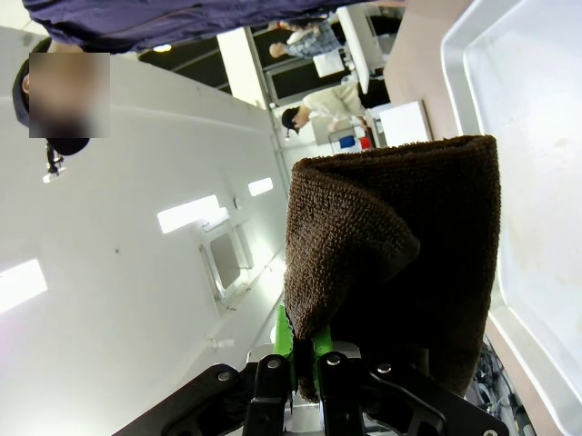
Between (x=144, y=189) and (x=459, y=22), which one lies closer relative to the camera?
(x=459, y=22)

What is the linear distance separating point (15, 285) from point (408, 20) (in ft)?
6.228

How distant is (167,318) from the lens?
2397mm

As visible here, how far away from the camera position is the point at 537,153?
0.735 feet

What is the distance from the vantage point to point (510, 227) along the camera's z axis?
0.323 meters

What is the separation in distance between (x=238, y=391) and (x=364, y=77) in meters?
2.121

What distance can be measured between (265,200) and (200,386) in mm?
5010

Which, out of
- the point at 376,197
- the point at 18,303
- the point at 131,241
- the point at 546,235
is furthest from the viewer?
the point at 131,241

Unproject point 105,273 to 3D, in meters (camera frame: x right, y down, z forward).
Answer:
(-1.214, 0.321, 1.921)

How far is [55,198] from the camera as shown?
164.4 cm

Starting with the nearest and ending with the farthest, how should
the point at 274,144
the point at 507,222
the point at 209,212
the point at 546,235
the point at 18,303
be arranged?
the point at 546,235 → the point at 507,222 → the point at 18,303 → the point at 209,212 → the point at 274,144

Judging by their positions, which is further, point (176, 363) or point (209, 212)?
point (209, 212)

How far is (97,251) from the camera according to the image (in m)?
1.909

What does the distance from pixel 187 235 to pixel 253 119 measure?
10.585 feet

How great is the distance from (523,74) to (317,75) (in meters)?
6.769

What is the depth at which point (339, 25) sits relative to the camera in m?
3.729

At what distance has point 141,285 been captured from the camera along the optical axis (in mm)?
2227

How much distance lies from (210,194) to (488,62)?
11.220 ft

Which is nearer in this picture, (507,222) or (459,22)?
(459,22)

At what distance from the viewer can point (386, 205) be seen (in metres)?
0.105

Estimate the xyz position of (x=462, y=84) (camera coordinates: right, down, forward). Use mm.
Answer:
(211, -172, 344)

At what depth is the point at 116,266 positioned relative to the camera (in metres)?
2.041

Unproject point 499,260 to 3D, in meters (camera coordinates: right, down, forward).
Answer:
(0.274, 0.047, 0.374)
